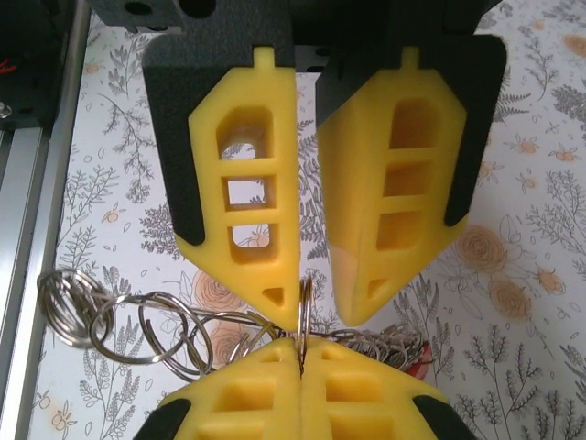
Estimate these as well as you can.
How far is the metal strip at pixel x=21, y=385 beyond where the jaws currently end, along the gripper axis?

7.9 centimetres ahead.

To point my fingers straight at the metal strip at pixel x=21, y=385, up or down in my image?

Looks like down.

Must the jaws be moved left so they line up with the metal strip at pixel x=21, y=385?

Yes

